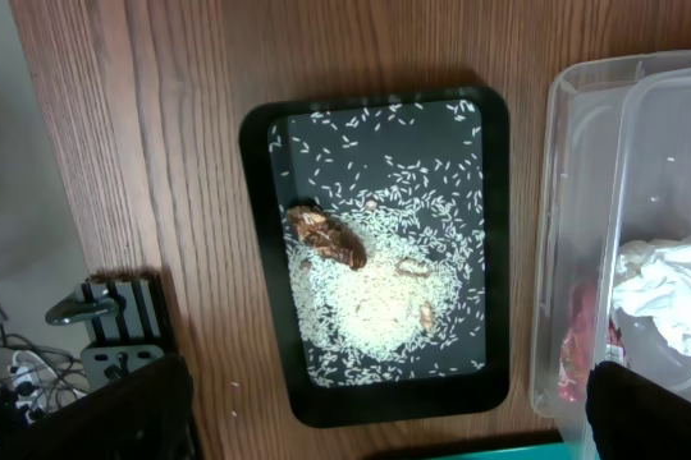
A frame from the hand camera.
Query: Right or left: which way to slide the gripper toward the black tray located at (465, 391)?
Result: right
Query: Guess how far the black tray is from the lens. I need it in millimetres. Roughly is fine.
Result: 394
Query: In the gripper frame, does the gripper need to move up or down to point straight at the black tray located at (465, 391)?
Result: down
